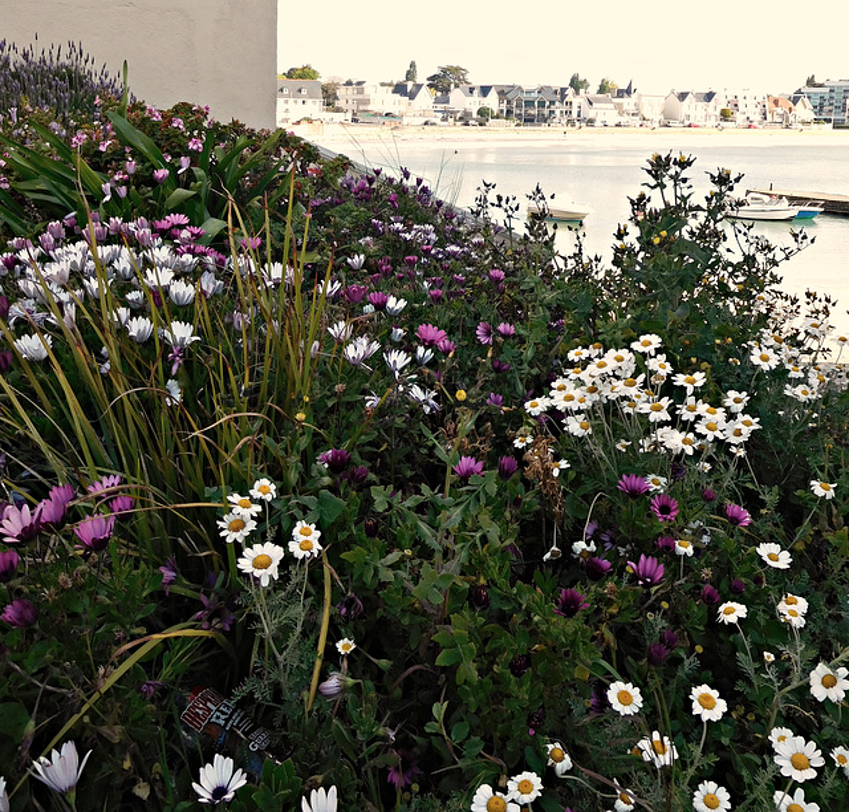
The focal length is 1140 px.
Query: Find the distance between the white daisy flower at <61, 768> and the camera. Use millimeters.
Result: Around 1115mm.
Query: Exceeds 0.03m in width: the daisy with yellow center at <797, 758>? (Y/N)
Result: Y
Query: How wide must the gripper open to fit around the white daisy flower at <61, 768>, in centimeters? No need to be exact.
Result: roughly 6cm
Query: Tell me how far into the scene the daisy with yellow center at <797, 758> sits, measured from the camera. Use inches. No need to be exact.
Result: Roughly 46in from the viewpoint.
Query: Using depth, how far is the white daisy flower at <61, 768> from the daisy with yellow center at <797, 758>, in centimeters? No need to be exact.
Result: Close to 73cm.
